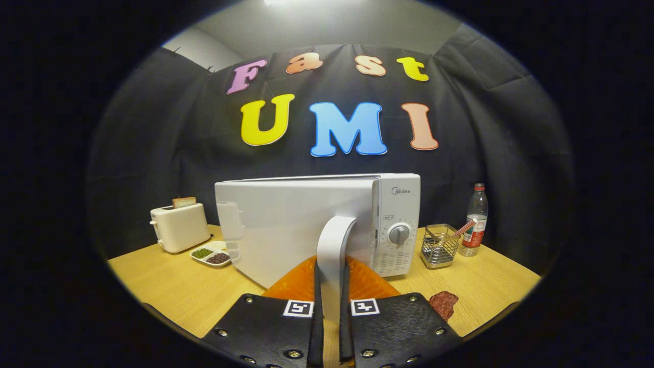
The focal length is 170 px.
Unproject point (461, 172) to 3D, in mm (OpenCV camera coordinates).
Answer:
(648, -105, 657)

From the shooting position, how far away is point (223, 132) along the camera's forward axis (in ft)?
2.367

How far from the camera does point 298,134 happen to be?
70.7 cm

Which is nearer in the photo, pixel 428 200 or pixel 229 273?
pixel 229 273

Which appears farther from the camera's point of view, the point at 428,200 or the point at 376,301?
the point at 428,200

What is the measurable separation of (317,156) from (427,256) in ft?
1.946

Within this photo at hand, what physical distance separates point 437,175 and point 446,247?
1.646 feet

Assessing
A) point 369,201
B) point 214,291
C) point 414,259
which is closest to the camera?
point 369,201

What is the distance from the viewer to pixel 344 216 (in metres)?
0.133

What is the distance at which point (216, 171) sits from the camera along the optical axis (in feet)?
2.383

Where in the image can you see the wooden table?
(168, 286)

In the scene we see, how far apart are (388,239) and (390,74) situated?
38.76 inches

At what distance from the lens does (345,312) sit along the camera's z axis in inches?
2.37

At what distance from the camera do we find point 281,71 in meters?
0.718

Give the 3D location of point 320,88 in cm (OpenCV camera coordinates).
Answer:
(-5.9, -59.6, 69.9)

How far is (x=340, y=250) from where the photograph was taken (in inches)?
4.31

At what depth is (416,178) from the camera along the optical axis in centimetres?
25.5

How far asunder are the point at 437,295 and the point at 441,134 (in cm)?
83.3

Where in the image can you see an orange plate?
[368, 281]
